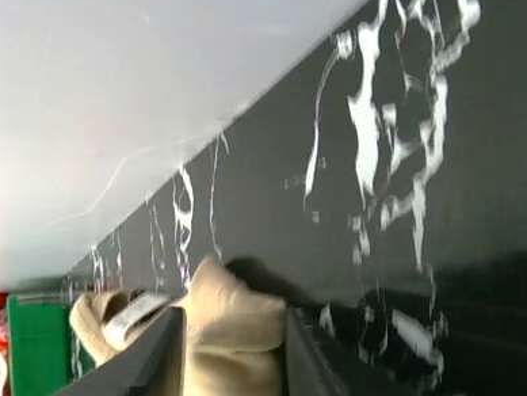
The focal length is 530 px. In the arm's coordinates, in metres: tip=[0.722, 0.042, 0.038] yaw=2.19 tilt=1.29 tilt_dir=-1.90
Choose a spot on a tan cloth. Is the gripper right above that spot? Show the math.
Tan cloth: at (229, 393)
Spot straight below the gripper: (263, 317)
Offset right in the picture ≈ -0.005 m
Offset up in the picture ≈ -0.022 m
Picture right, in the arm's axes = (cos(yaw), sin(yaw)) = (cos(2.19), sin(2.19)) = (-0.580, 0.814)
Picture up, in the arm's axes = (-sin(yaw), cos(yaw)) = (-0.814, -0.580)
Move = offset right × picture right + offset up × picture up = -0.005 × (-0.580, 0.814) + (-0.022) × (-0.814, -0.580) = (0.021, 0.009) m
New position = tip + move = (0.722, 0.042) + (0.021, 0.009) = (0.743, 0.051) m
Distance to move = √(0.021² + 0.009²) = 0.023 m
Lined up (within 0.02 m)? 0.023 ≥ 0.02, so no
